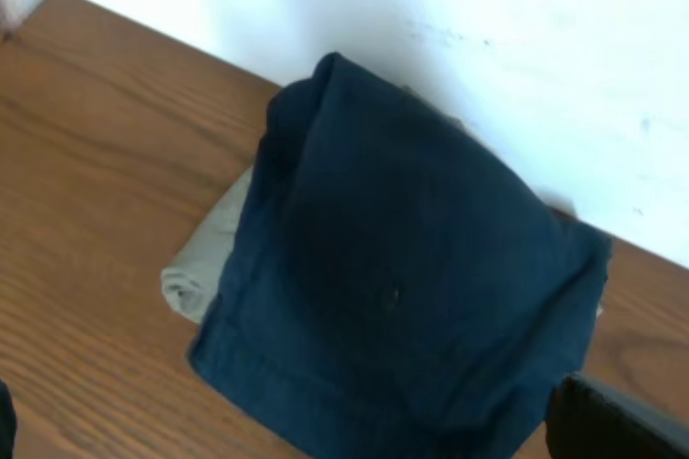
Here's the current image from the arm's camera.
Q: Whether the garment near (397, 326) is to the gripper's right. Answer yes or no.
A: Yes.
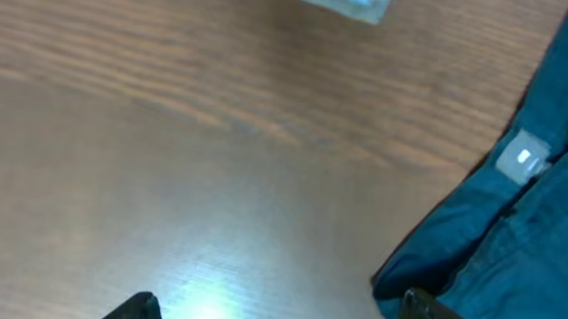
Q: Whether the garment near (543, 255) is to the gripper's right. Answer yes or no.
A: Yes.
